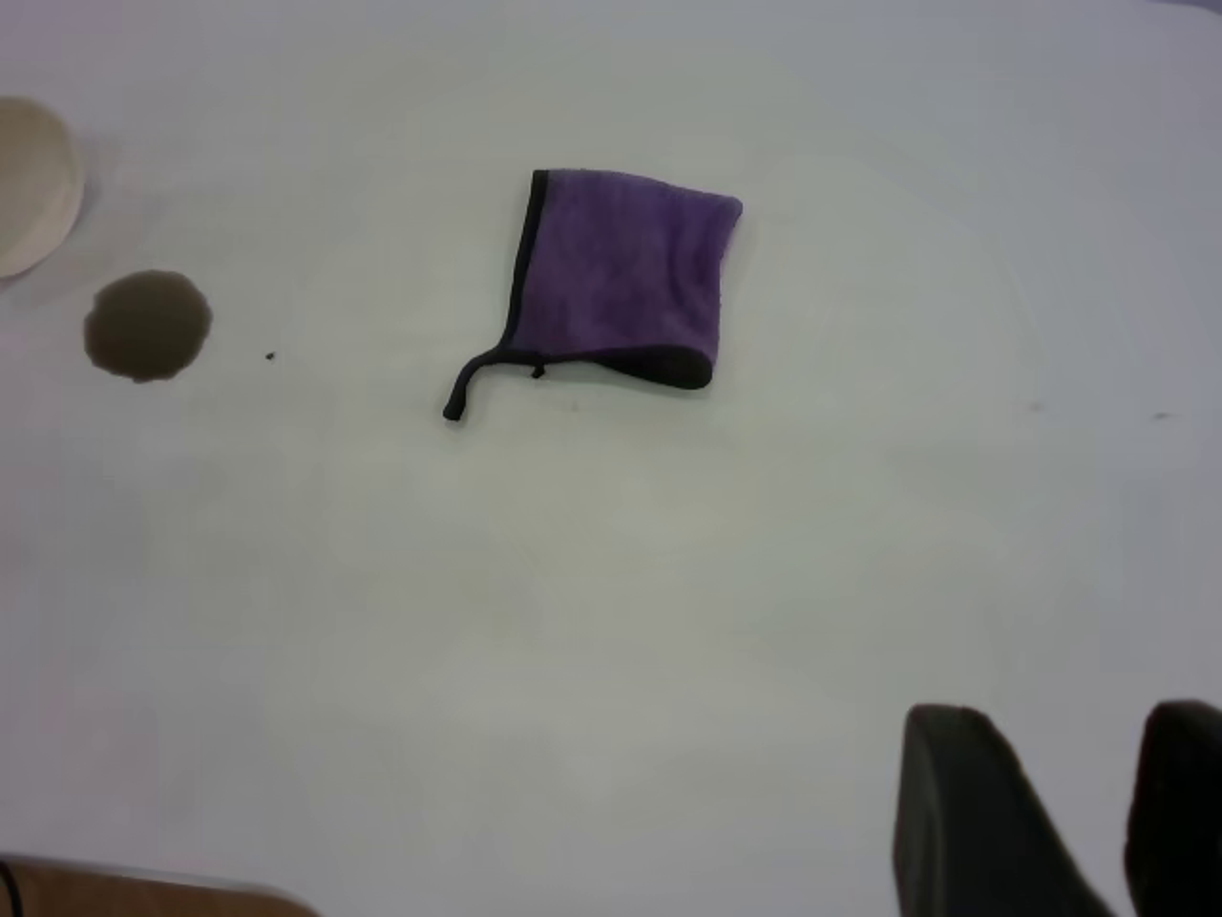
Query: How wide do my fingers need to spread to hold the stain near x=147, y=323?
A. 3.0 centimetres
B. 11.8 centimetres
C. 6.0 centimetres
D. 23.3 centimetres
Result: C.
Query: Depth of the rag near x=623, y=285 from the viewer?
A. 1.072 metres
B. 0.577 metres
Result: B.
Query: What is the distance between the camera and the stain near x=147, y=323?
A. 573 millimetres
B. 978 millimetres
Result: A.
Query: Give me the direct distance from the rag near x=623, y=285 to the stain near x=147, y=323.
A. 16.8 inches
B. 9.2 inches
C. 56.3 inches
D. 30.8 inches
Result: B.
